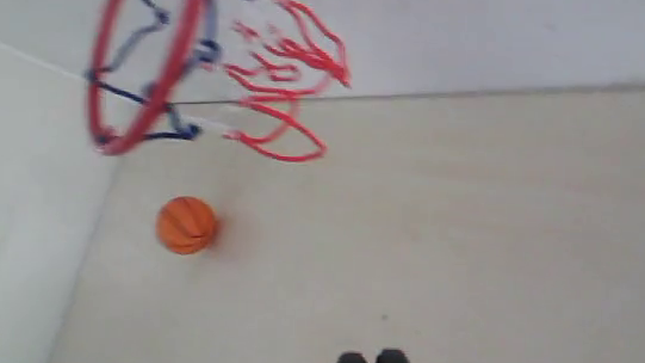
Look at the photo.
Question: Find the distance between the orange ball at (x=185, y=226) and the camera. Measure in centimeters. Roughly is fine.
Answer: Looks like 61 centimeters.

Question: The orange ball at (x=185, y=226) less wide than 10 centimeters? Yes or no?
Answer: yes

